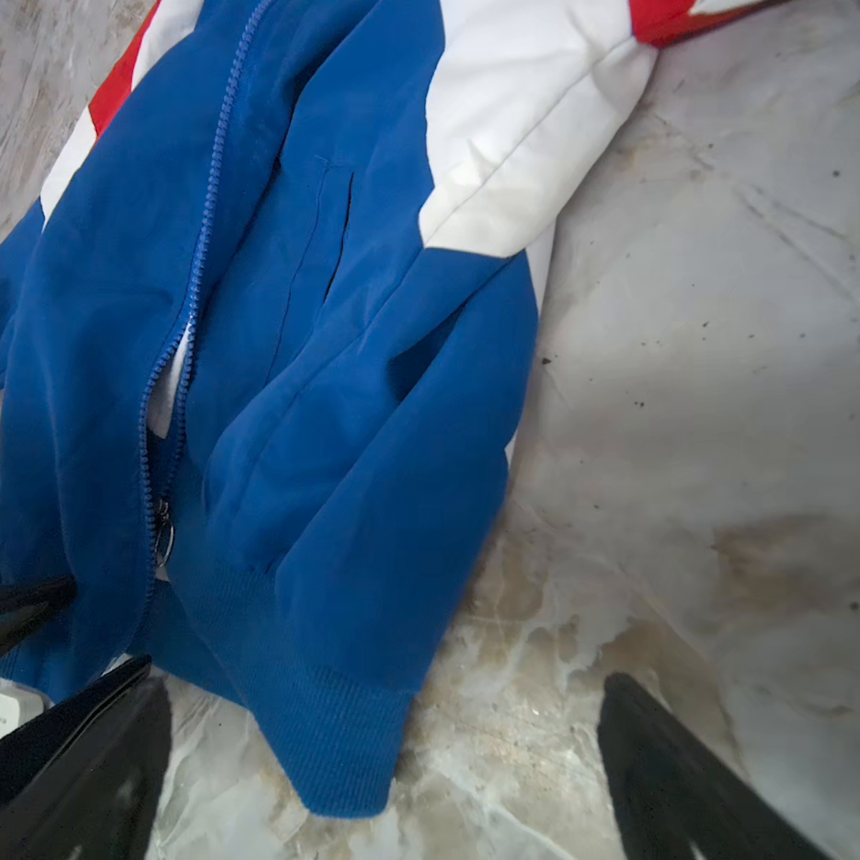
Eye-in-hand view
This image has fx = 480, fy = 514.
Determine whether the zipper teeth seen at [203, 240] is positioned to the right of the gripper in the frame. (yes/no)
No
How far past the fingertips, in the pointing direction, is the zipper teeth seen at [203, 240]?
About 0.166 meters along the axis.
